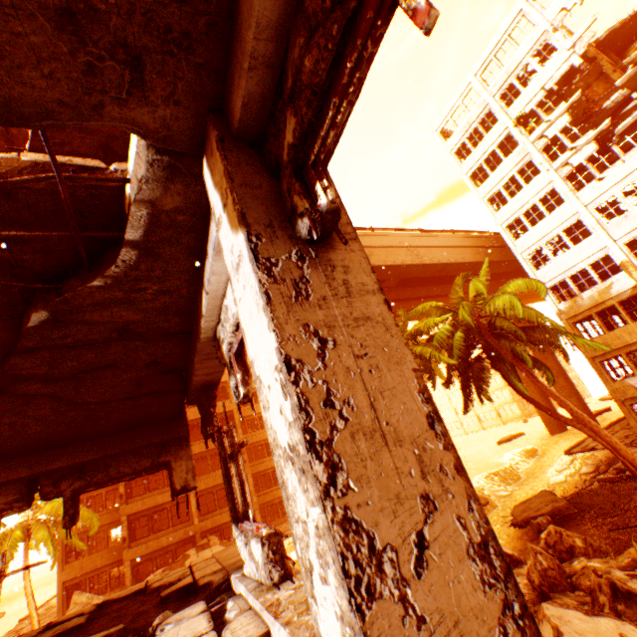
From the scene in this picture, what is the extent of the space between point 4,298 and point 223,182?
2618mm

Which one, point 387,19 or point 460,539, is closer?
point 387,19

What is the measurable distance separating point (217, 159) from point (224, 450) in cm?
342

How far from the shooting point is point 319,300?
4.36ft

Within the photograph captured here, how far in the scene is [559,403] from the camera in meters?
14.1

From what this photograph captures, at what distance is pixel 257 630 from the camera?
2.04m

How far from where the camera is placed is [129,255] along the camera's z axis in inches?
96.3

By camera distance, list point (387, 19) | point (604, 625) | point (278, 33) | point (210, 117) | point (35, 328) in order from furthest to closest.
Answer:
point (604, 625), point (35, 328), point (210, 117), point (278, 33), point (387, 19)

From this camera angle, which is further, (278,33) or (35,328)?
(35,328)

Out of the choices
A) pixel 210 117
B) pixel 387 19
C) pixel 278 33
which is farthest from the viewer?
pixel 210 117

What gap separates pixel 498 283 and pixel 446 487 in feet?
131

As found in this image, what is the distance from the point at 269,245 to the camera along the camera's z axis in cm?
137

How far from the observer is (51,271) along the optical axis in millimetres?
2748

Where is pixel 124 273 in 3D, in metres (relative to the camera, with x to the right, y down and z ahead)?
(-1.58, -0.37, 2.60)

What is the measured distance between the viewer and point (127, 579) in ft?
75.3

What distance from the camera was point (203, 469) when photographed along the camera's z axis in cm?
4094

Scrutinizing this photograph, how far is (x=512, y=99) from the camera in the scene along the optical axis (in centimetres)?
2484

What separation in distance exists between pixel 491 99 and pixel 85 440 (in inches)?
1333

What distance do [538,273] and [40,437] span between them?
29267 mm

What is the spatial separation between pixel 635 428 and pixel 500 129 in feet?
77.2

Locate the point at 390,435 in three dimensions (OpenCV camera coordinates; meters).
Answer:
(0.26, 0.42, 1.15)

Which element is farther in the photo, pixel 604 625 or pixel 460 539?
pixel 604 625

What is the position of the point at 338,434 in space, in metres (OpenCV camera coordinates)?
(0.07, 0.39, 1.08)
